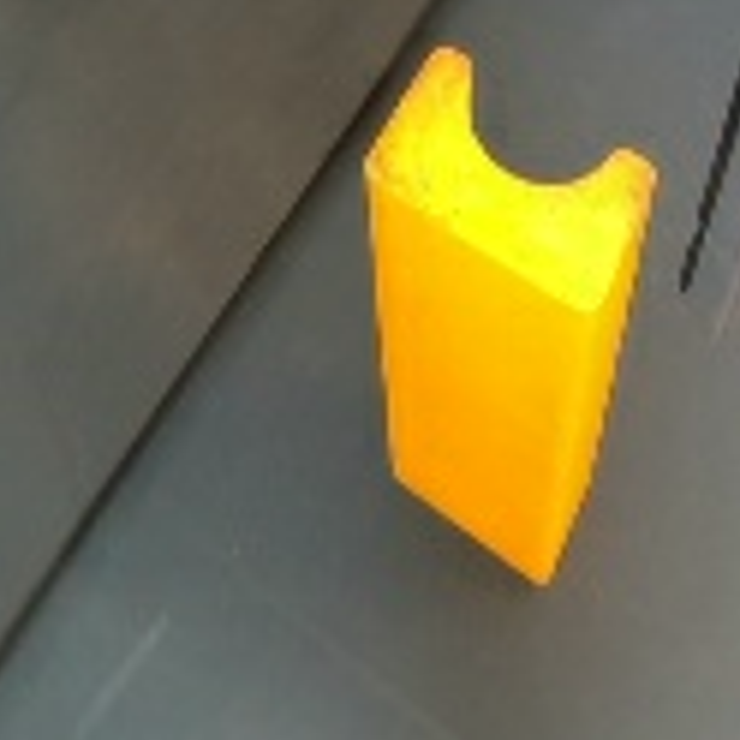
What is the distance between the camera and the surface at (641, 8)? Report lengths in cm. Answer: Around 32.0 centimetres
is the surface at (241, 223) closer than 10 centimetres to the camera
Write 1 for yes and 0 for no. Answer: 0
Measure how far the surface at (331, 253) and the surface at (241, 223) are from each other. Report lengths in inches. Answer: Around 1.1 inches
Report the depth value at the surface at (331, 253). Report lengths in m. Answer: Around 0.288 metres
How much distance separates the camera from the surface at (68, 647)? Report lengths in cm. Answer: Around 24.9 centimetres
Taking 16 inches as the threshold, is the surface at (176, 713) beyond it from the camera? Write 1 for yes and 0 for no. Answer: 0
